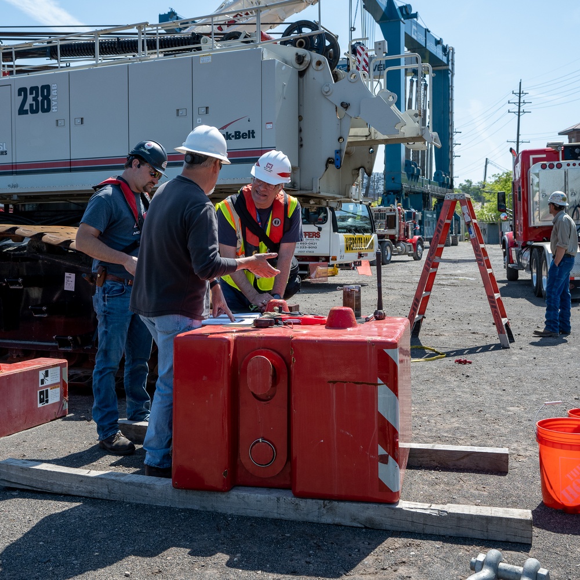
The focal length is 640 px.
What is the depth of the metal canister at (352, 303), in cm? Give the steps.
Edge pixels: (356, 284), (356, 317)
Physical span ≈ 21.4 cm
Span in pixels = 317 - 284 = 33 px
Distance from the camera = focal length · physical span / span in pixels = 640 · 21.4 / 33 = 415.0 cm
